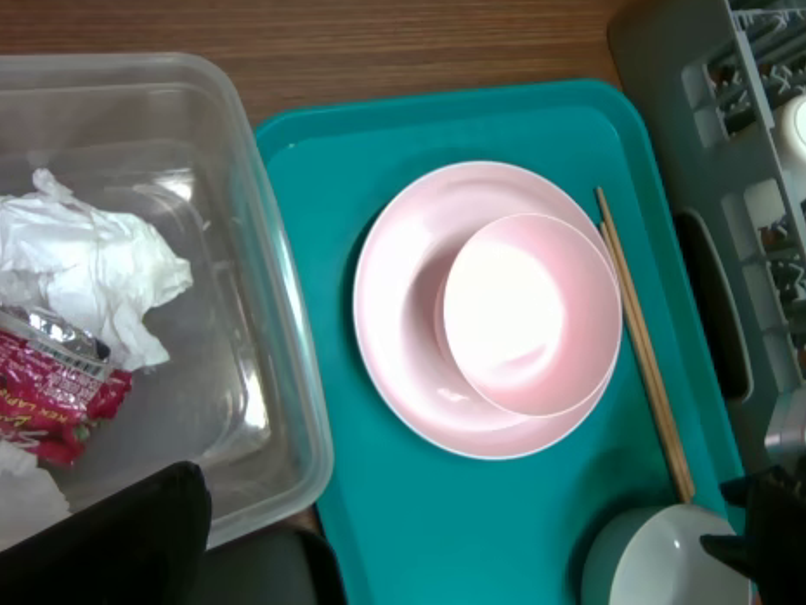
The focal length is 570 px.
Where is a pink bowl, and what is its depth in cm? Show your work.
Pixel: (531, 290)
Edges: (533, 215), (533, 416)
Span in pixels = 416 - 215 = 201 px
Actual span ≈ 12.2 cm
Depth = focal length · actual span / span in pixels = 570 · 12.2 / 201 = 34.6 cm
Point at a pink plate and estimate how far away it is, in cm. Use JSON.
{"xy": [481, 191], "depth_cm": 36.6}
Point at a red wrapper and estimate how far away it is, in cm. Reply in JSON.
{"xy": [25, 389], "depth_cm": 22.8}
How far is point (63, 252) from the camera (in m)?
0.248
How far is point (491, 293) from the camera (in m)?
0.366
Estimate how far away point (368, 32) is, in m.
0.369
